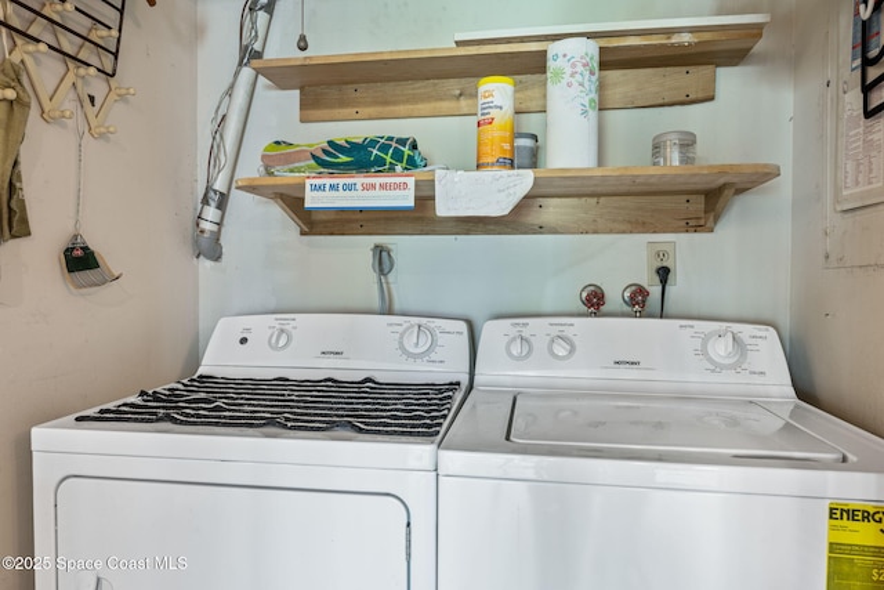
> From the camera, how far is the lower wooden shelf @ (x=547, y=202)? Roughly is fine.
It's 1.6 m away.
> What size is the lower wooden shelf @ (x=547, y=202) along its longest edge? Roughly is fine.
1.3 m or so.
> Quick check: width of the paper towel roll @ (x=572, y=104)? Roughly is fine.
I'd say 0.1 m.
